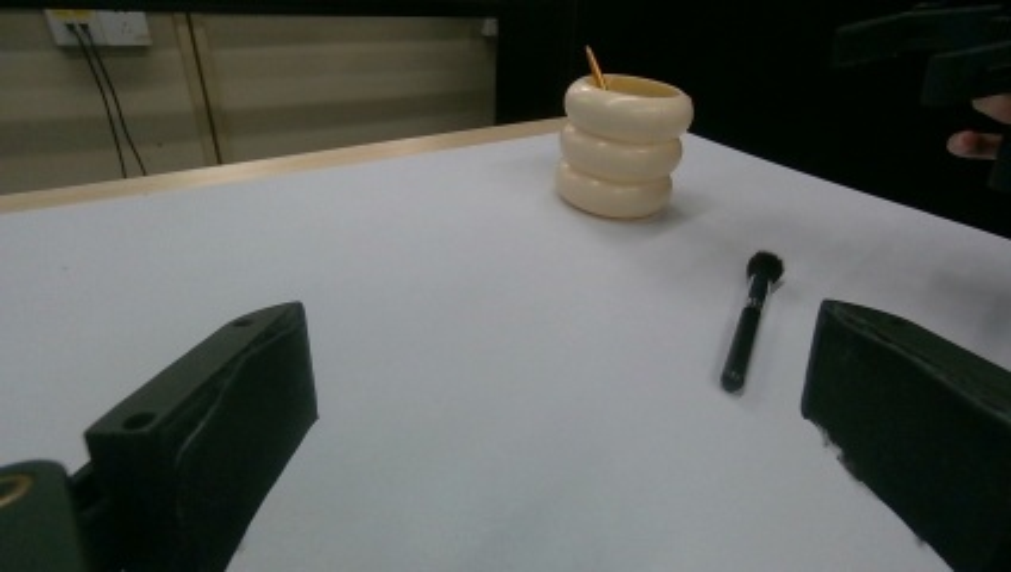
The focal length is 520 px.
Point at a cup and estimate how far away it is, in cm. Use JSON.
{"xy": [630, 117], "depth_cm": 38.1}
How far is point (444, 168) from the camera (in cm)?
49.7
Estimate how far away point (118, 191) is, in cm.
44.0
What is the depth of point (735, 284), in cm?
36.0
